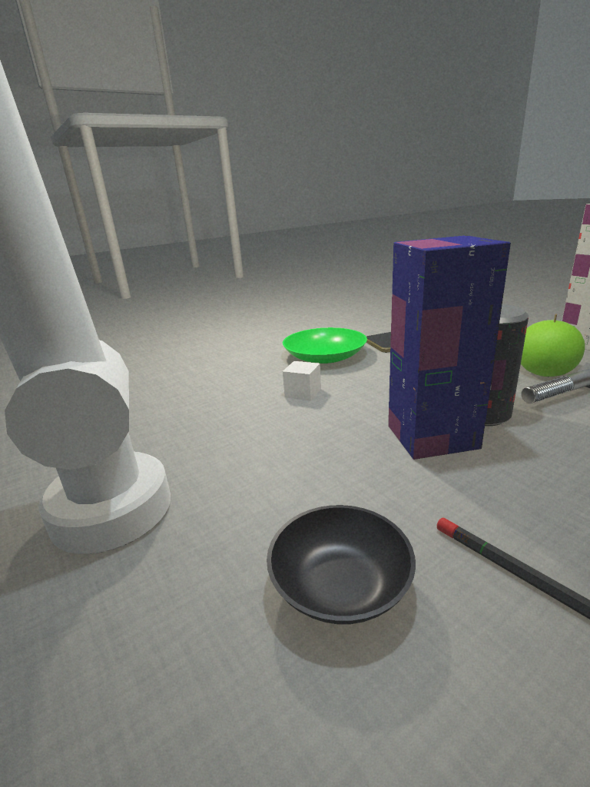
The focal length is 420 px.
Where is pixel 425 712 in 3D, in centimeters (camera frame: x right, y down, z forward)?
(6.8, 16.4, 21.9)

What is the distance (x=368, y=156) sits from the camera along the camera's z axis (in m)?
3.471

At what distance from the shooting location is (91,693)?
23.9cm

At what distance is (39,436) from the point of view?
289 millimetres

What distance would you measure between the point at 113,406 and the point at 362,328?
0.598 meters

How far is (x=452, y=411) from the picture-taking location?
40.2 cm

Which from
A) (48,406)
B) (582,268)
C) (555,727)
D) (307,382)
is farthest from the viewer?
(582,268)

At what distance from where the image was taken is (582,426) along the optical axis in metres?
0.452

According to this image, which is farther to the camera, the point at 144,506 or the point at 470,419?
the point at 470,419

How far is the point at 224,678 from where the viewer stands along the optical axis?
241mm

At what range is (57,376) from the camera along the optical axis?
0.279 m

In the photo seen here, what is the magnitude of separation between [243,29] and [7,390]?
3.015 meters

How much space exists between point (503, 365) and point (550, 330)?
0.161 m

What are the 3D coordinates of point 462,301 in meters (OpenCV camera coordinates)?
(0.141, -0.077, 0.357)

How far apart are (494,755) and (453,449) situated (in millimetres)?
257

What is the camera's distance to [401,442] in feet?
1.460

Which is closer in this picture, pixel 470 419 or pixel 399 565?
pixel 399 565
